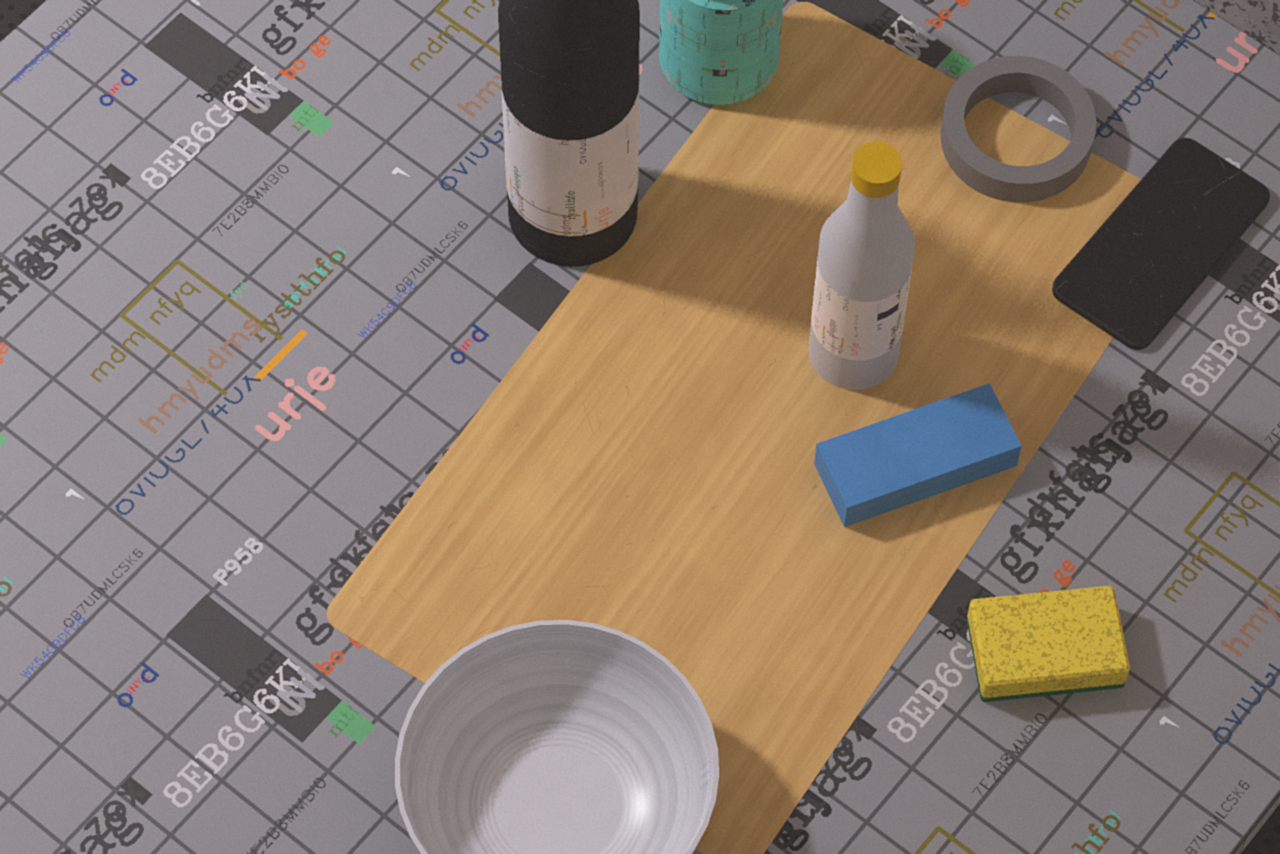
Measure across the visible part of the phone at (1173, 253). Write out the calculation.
Real span ≈ 7.8 cm
Opposite edges: (1118, 206), (1204, 279)
Span in pixels = sqrt((1204 - 1118)^2 + (279 - 206)^2) = 113 px
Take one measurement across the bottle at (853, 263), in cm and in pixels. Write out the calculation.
Real span ≈ 5.9 cm
Opposite edges: (817, 259), (911, 271)
Span in pixels = sqrt((911 - 817)^2 + (271 - 259)^2) = 95 px
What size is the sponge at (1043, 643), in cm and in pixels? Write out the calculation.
Real span ≈ 9.6 cm
Opposite edges: (972, 651), (1123, 636)
Span in pixels = sqrt((1123 - 972)^2 + (651 - 636)^2) = 152 px
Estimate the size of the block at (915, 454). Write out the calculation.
Real span ≈ 12.7 cm
Opposite edges: (825, 487), (1008, 422)
Span in pixels = sqrt((1008 - 825)^2 + (487 - 422)^2) = 194 px
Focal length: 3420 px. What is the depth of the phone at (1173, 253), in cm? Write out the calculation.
Depth = focal length * real span / span in pixels = 3420 * 7.8 / 113 = 236.1 cm
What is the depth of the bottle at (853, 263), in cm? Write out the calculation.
Depth = focal length * real span / span in pixels = 3420 * 5.9 / 95 = 212.4 cm
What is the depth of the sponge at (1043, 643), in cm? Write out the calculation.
Depth = focal length * real span / span in pixels = 3420 * 9.6 / 152 = 216.0 cm
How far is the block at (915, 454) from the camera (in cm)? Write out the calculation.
Depth = focal length * real span / span in pixels = 3420 * 12.7 / 194 = 223.9 cm
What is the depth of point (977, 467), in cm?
220.9
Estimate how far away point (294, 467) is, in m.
2.227
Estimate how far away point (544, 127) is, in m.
2.155
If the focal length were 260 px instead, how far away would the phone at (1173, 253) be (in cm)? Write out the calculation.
Depth = focal length * real span / span in pixels = 260 * 7.8 / 113 = 17.9 cm
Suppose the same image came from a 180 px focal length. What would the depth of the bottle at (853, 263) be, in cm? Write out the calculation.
Depth = focal length * real span / span in pixels = 180 * 5.9 / 95 = 11.2 cm
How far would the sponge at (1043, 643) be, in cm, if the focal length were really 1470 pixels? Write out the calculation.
Depth = focal length * real span / span in pixels = 1470 * 9.6 / 152 = 92.8 cm
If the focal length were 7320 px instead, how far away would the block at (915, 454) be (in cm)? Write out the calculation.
Depth = focal length * real span / span in pixels = 7320 * 12.7 / 194 = 479.2 cm
